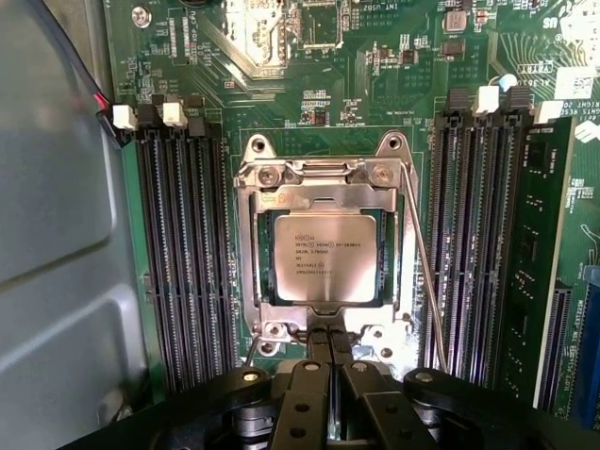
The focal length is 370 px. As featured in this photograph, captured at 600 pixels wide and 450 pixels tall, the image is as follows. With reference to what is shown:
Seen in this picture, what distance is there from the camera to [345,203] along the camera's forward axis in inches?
6.01

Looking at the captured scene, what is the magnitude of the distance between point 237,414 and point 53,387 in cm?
8.6

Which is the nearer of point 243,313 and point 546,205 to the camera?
point 546,205

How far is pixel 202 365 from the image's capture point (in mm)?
182

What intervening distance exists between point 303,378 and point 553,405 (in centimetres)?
13.5

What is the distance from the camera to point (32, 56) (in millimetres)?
121

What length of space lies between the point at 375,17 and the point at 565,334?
157 millimetres

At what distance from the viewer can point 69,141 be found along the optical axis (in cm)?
13.8

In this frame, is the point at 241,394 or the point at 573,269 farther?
the point at 573,269

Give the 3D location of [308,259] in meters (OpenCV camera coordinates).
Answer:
(0.003, 0.015, 0.159)

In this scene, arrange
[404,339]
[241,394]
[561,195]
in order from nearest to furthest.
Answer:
[241,394] < [561,195] < [404,339]

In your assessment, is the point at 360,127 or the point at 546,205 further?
the point at 360,127

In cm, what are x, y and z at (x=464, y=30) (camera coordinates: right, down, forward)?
(6.3, -7.4, 14.1)

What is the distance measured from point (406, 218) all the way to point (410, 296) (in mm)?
36

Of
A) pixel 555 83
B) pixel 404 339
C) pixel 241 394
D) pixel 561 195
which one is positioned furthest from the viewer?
pixel 404 339

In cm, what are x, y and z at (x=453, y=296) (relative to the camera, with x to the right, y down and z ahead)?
(6.7, 3.1, 16.2)

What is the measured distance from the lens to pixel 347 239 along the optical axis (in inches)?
6.12

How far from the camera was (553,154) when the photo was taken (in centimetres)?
12.3

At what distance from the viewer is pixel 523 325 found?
0.143m

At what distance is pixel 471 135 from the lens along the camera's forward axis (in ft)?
0.475

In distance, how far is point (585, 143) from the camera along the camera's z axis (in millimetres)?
146

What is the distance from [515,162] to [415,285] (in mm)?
64

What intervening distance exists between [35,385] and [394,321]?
5.49 inches
